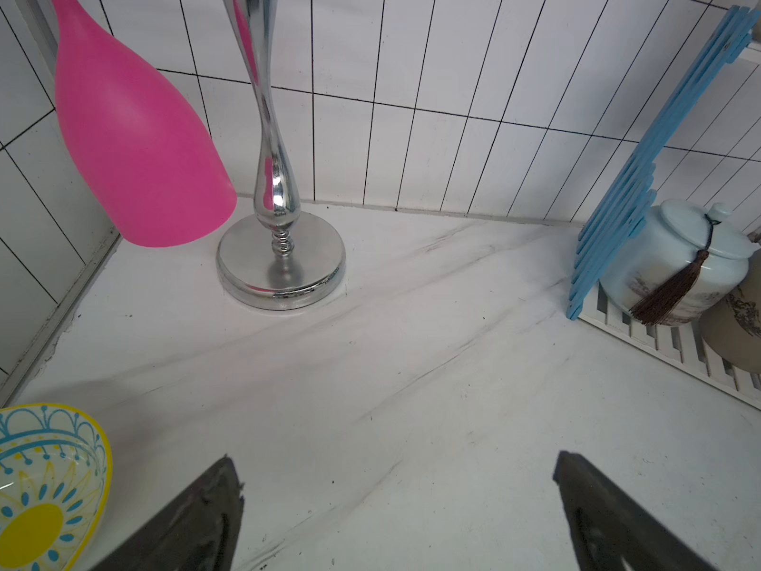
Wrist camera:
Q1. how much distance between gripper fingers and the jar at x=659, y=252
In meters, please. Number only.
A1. 0.448

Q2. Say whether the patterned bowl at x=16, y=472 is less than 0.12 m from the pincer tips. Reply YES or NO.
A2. NO

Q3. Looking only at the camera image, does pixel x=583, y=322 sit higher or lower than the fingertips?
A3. higher

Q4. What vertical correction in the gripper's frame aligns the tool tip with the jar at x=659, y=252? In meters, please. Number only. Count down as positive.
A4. 0.053

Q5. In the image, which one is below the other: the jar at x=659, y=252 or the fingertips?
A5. the fingertips

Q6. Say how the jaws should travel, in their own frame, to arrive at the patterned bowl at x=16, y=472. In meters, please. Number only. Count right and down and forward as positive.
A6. [-0.258, 0.118, 0.080]

